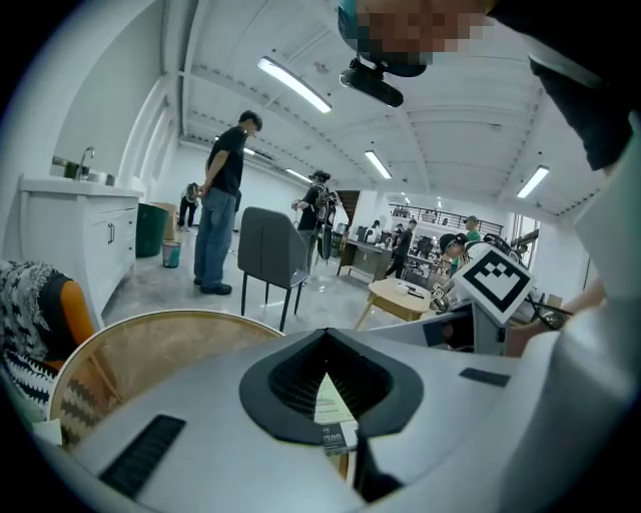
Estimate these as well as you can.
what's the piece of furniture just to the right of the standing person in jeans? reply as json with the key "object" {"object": "grey chair"}
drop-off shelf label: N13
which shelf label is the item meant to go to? it should go to the shelf labelled N13.
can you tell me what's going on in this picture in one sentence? it's a fisheye view from a gripper in a bright white workshop-like room, with several people standing around, a grey chair, a round table and a white cabinet with a sink.
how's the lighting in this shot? it's brightly lit, with long white lights on the ceiling.
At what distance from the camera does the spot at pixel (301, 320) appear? 125 cm.
